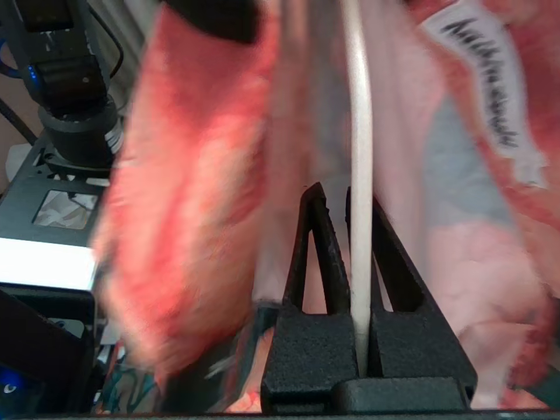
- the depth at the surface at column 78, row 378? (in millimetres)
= 388
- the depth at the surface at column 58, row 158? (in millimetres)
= 533
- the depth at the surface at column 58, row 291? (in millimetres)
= 442
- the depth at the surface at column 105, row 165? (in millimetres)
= 523
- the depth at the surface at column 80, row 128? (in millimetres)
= 480
